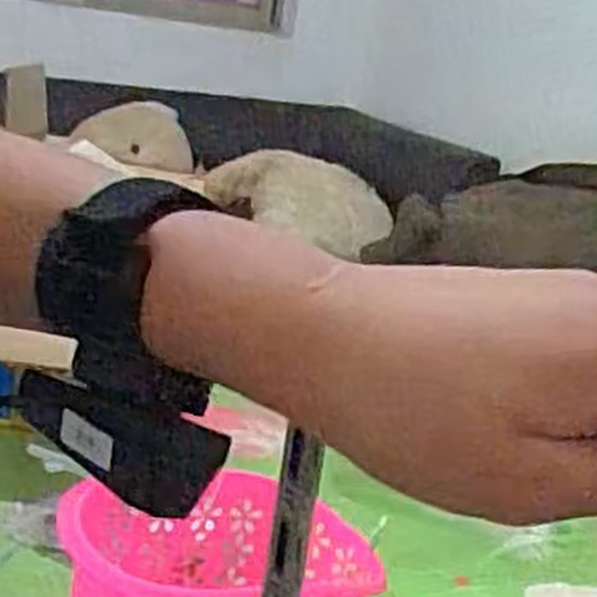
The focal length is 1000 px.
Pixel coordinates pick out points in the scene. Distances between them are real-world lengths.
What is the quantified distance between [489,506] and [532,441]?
26 millimetres

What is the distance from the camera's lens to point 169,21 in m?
2.516

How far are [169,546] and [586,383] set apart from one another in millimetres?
693

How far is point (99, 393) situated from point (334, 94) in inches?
96.81

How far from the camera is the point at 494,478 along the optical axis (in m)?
0.266

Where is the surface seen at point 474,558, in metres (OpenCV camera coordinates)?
(0.194, 0.286, 1.095)

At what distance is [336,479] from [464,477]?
0.955 meters

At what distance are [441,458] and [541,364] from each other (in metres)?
0.038

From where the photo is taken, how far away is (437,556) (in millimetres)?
1090

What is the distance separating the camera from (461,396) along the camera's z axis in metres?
0.260

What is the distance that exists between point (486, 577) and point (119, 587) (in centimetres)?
50.1

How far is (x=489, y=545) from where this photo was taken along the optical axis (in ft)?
3.696

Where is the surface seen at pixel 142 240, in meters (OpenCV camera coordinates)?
(-0.047, -0.017, 0.300)

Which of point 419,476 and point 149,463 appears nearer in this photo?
point 419,476

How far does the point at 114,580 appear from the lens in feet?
2.271

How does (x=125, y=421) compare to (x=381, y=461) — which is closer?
(x=381, y=461)

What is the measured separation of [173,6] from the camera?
248.6 cm

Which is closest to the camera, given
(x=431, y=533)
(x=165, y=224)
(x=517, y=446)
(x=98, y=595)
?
(x=517, y=446)

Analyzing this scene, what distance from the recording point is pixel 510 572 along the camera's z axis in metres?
1.075

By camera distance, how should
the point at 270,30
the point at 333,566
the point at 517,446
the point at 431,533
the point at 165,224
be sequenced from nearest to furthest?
the point at 517,446 < the point at 165,224 < the point at 333,566 < the point at 431,533 < the point at 270,30

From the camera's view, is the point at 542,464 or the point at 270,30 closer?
the point at 542,464

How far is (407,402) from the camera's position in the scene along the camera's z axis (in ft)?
0.867

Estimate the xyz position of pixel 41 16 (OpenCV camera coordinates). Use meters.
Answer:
(-0.612, -0.673, 2.408)
